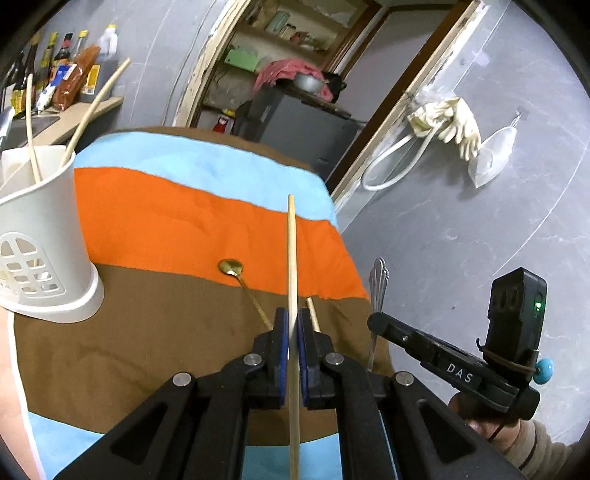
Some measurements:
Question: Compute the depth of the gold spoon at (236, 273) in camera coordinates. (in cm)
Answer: about 24.3 cm

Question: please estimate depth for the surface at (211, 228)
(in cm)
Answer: about 26.6 cm

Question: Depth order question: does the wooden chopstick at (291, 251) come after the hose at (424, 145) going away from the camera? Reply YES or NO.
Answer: NO

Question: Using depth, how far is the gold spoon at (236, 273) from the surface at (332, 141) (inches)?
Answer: about 45.0 in

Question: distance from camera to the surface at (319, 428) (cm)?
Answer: about 16.2 cm

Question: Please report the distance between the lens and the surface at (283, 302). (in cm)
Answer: about 25.0 cm

